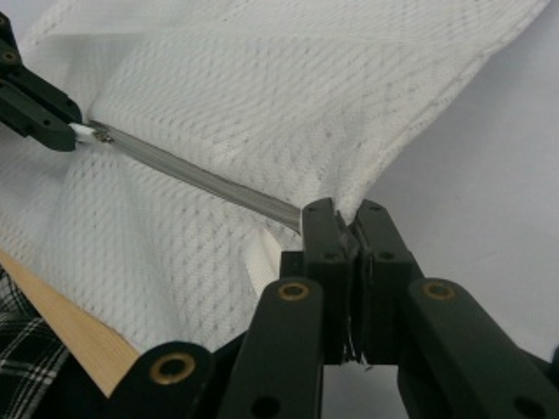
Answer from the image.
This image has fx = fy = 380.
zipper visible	true
